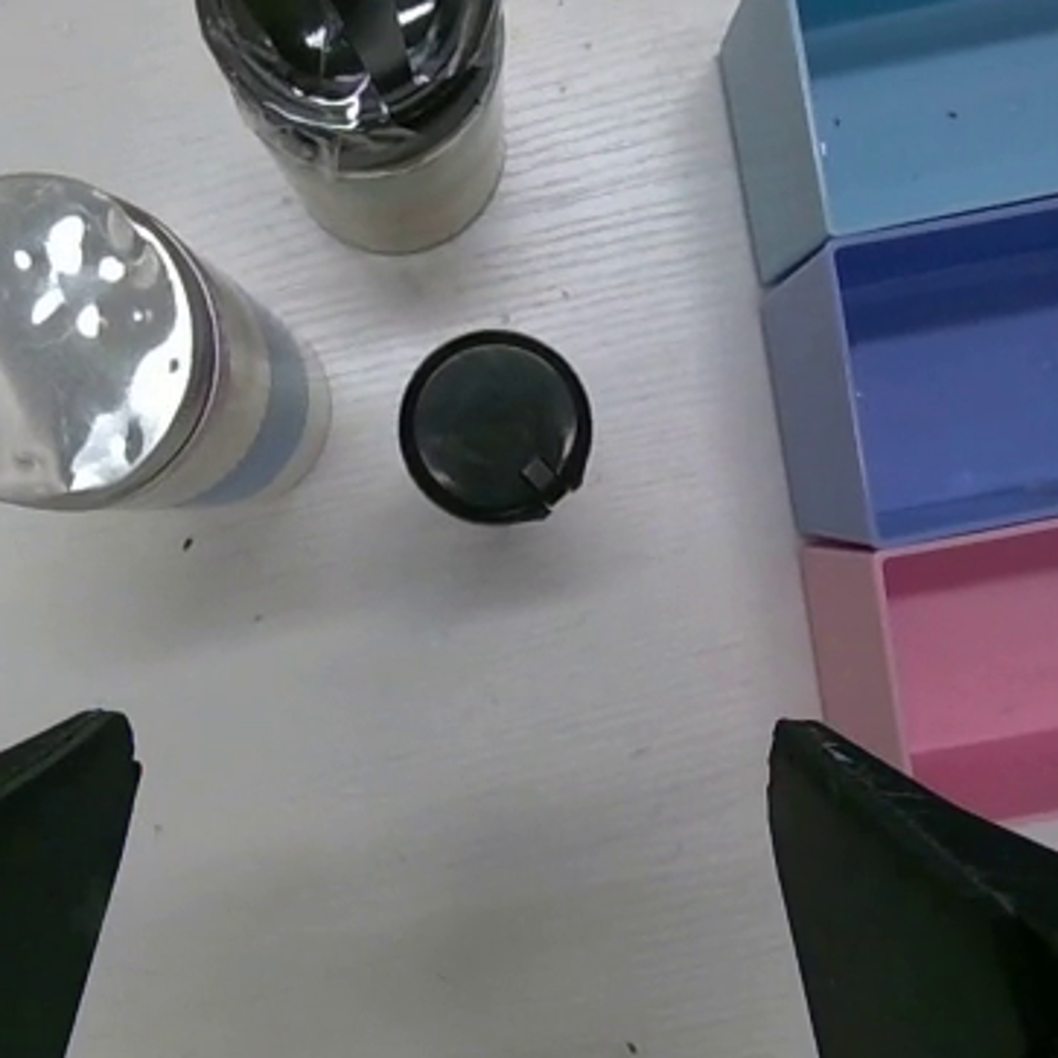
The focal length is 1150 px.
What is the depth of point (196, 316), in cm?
19.9
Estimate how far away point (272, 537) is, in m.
0.349
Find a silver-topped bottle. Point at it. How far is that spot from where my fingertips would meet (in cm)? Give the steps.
Where the fingertips would meet: pixel (444, 743), depth ~ 14.9 cm
Silver-topped bottle: pixel (71, 362), depth ~ 19.5 cm
Forward = object depth - fingertip depth = 19.5 - 14.9 = 4.6 cm
Right of the fingertips ~ -6.6 cm
Down from the fingertips ~ -6.0 cm
Distance = sqrt(forward**2 + right**2 + down**2) = sqrt(4.6**2 + (-6.6)**2 + (-6.0)**2) = 10.0 cm
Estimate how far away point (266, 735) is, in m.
0.356
